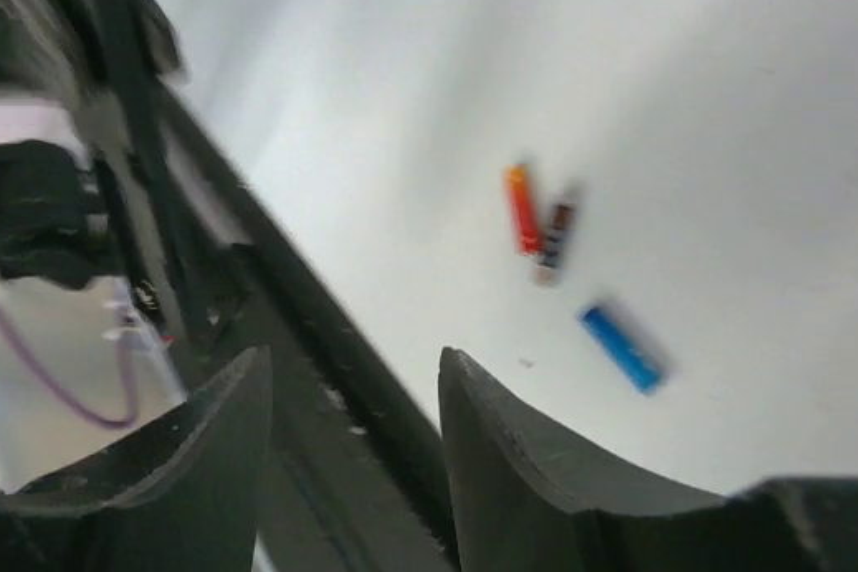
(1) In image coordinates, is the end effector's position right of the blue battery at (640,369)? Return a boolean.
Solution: false
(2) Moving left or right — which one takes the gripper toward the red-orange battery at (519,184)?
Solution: right
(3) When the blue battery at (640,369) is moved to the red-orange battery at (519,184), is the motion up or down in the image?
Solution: up
